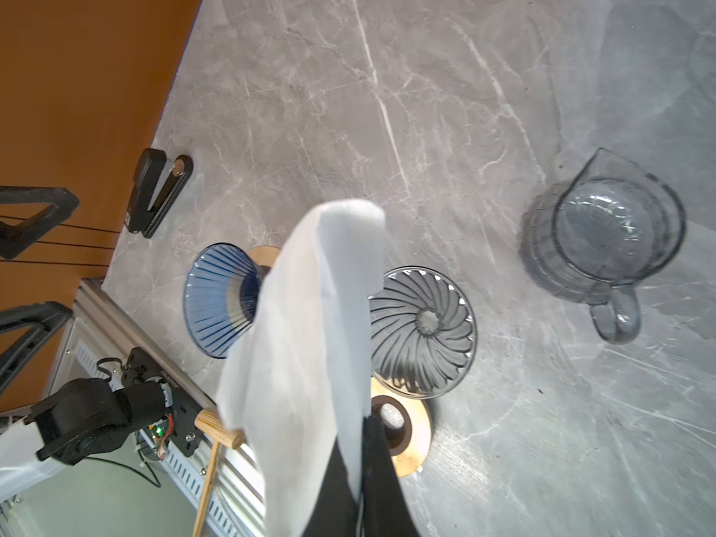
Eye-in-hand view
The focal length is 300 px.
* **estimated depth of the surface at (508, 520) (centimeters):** 31
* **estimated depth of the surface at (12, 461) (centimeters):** 35
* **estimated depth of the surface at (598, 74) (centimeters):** 29
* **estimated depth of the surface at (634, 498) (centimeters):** 27
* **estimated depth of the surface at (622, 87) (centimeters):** 28
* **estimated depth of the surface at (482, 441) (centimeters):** 32
